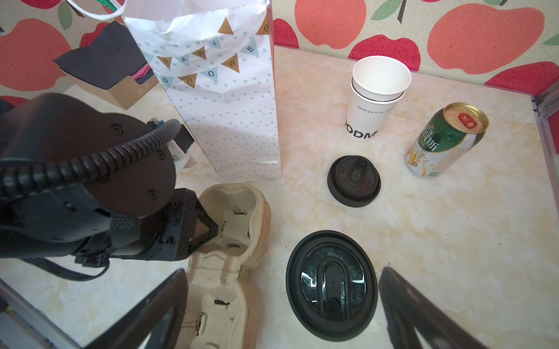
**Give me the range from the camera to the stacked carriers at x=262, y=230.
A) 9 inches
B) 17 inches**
A) 9 inches

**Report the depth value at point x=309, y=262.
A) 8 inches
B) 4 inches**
A) 8 inches

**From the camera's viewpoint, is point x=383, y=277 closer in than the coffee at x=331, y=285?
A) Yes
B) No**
A) Yes

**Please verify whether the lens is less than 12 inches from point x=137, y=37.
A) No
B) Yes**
B) Yes

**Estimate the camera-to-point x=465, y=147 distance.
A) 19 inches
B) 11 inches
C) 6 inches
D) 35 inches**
B) 11 inches

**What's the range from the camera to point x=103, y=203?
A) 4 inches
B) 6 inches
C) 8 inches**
A) 4 inches

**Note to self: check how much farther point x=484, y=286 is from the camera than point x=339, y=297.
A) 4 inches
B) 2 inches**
A) 4 inches

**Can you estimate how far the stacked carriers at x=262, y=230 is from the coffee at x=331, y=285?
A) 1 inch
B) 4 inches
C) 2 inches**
B) 4 inches

